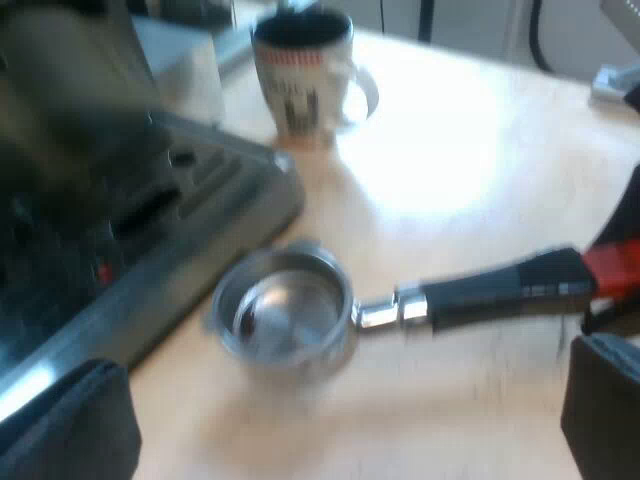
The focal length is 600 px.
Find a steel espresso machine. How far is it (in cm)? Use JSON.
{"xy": [130, 200], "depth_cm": 40.1}
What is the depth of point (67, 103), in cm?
42.0
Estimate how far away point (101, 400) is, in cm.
10.4
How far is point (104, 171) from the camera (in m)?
0.422
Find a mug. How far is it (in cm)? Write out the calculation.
Pixel: (305, 67)
Edge pixels: (262, 90), (351, 56)
Span in pixels = sqrt((351 - 262)^2 + (90 - 56)^2) = 95 px
True span: about 8.0 cm
Depth = focal length * true span / span in pixels = 600 * 8.0 / 95 = 50.5 cm
